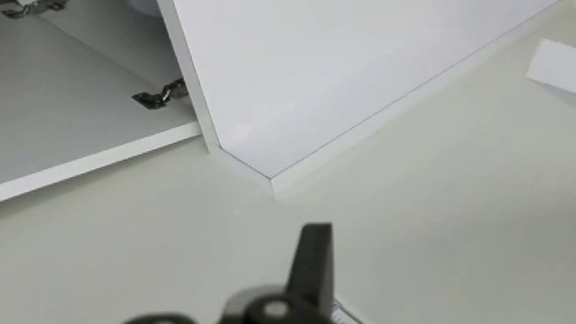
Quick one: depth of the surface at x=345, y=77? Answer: 0.904 metres
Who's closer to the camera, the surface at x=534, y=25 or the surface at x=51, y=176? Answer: The surface at x=51, y=176
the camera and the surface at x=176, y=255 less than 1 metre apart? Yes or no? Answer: Yes
